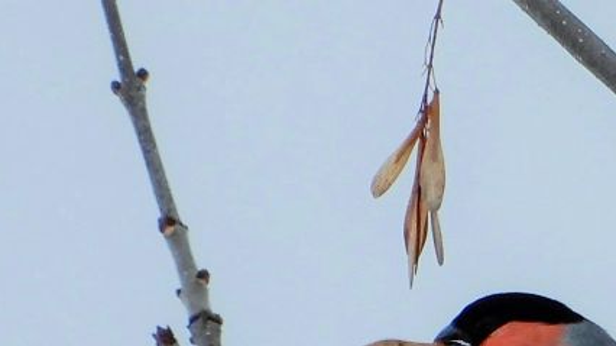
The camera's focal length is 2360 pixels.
[request] I'm curious how wide the dried seed pod at (433, 158) is. Report lengths in centimeters. Tell me briefly.
[reply] 0.7 centimeters wide.
[request] Okay, and how long is the dried seed pod at (433, 158) (centimeters)? Tell me briefly.
[reply] 3.1 centimeters or so.
